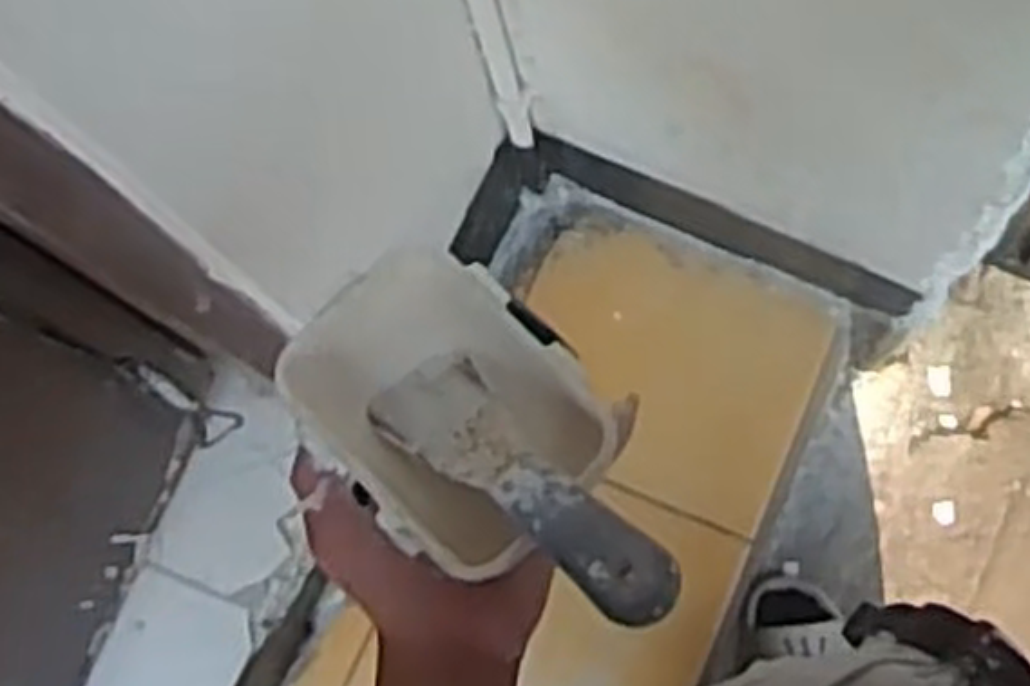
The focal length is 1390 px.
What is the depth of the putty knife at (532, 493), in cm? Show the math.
Opposite edges: (404, 377), (656, 623)
True size parallel to the image plane ≈ 14.9 cm
Apparent size = √((656 - 404)² + (623 - 377)²) = 352 px
Depth = focal length · true size / apparent size = 1390 · 14.9 / 352 = 58.8 cm
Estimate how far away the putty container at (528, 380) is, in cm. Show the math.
Opposite edges: (304, 325), (531, 550)
True size parallel to the image plane ≈ 14.0 cm
Apparent size = √((531 - 304)² + (550 - 325)²) = 320 px
Depth = focal length · true size / apparent size = 1390 · 14.0 / 320 = 60.8 cm
